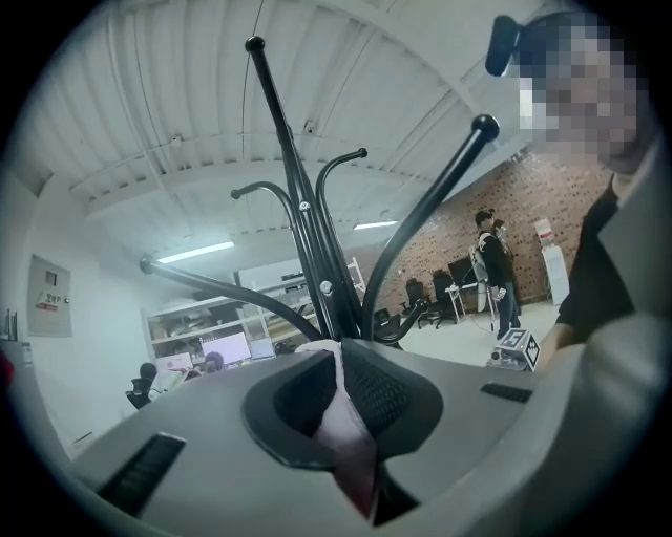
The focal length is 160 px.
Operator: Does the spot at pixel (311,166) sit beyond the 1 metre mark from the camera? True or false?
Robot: True
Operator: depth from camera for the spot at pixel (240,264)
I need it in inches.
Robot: The spot at pixel (240,264) sits about 116.1 inches away.
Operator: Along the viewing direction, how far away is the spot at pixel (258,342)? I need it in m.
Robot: Roughly 1.702 metres.
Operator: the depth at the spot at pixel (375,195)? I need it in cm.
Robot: 271.0 centimetres.
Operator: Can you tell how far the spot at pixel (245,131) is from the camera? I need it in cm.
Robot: It's about 98.5 centimetres away.
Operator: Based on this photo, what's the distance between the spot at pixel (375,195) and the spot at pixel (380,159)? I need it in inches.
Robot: Looks like 33.3 inches.
